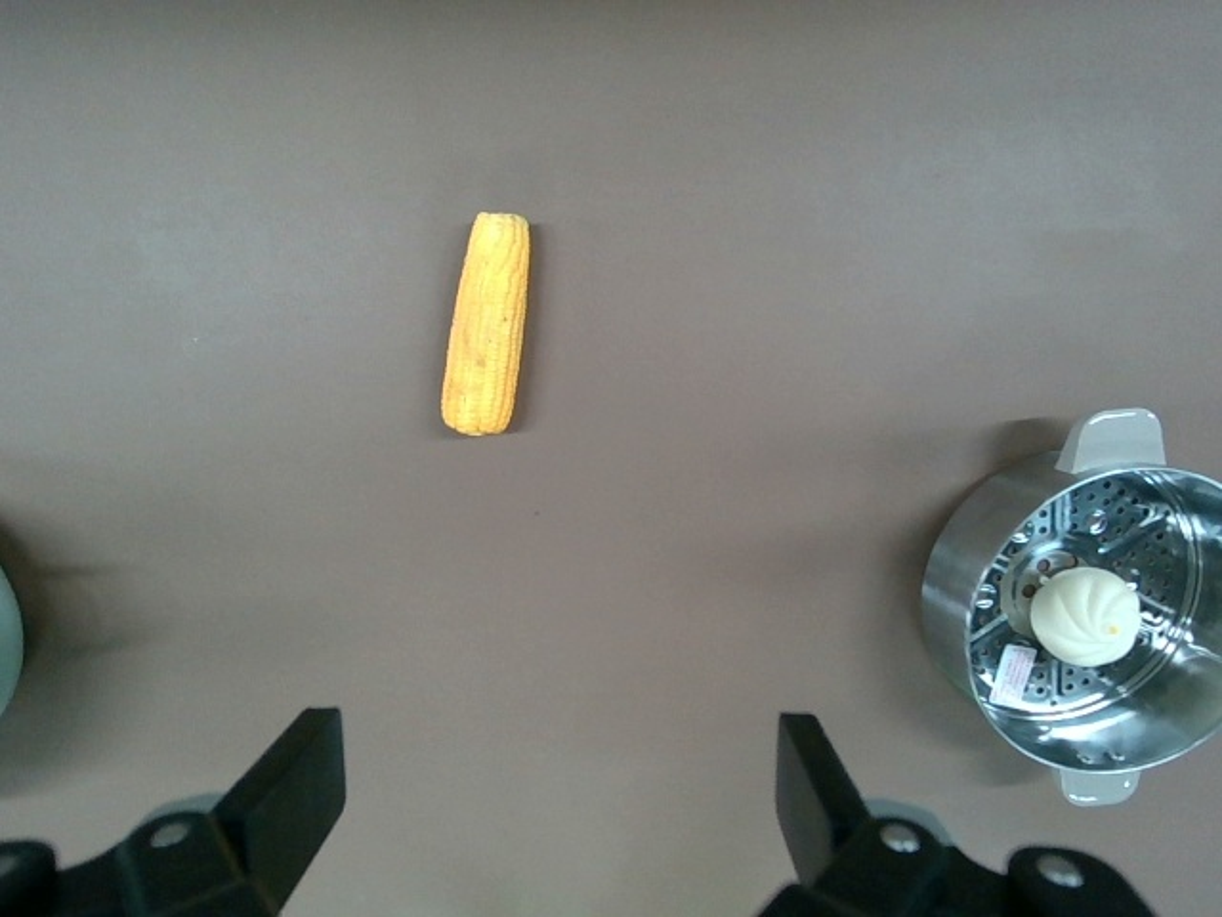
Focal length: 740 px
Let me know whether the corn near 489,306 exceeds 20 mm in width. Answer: yes
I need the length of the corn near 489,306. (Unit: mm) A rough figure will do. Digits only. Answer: 152
